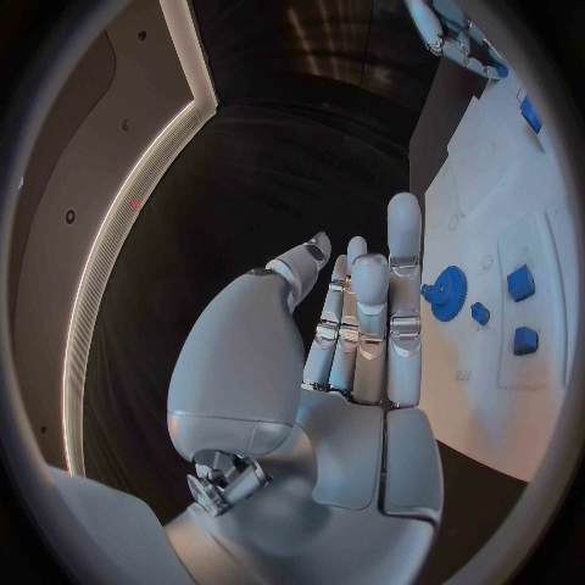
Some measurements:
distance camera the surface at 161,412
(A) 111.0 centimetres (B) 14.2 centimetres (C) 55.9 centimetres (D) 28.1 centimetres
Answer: (C) 55.9 centimetres
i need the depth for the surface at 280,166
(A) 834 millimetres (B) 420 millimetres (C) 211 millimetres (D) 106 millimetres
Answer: (A) 834 millimetres
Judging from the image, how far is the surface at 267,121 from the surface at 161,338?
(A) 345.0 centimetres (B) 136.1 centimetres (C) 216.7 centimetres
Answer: (B) 136.1 centimetres
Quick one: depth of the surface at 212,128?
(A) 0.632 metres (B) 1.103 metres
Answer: (B) 1.103 metres
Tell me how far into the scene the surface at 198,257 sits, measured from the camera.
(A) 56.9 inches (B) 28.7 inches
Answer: (B) 28.7 inches
